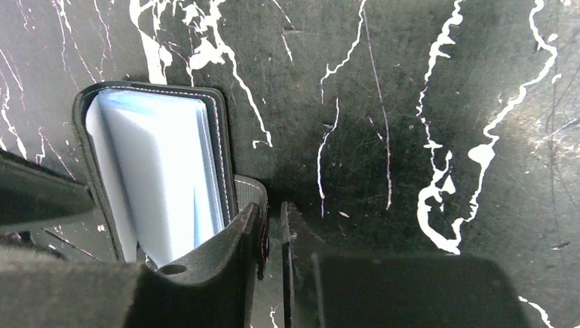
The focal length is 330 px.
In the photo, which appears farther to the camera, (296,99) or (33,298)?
(296,99)

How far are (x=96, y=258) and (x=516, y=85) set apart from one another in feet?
1.030

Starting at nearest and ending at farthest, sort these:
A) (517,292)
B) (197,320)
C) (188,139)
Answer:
(197,320) → (517,292) → (188,139)

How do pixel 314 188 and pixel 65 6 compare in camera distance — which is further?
pixel 65 6

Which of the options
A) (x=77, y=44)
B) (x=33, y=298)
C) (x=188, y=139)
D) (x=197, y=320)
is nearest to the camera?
(x=33, y=298)

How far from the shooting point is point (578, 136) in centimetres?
9.3

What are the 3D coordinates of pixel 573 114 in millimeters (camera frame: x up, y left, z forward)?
(14, -79, 92)

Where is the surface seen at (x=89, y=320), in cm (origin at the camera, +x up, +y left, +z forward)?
(-1.4, 1.8, 2.9)

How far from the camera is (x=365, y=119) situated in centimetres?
11.9

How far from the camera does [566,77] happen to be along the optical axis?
0.293ft

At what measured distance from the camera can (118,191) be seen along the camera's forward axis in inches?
7.11

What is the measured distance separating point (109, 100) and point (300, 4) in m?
0.107

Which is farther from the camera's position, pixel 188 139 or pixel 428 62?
pixel 188 139

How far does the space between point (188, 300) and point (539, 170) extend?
108 mm

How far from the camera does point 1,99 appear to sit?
23.8cm

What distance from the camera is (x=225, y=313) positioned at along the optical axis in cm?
6.3

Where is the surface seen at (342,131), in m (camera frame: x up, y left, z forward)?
(0.012, -0.020, 0.125)

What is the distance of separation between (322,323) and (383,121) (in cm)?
9.5

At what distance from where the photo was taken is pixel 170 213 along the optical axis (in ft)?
0.581

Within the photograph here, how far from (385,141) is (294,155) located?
39 mm

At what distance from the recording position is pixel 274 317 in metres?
0.194

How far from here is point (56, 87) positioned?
200mm

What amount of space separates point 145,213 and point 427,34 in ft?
0.547
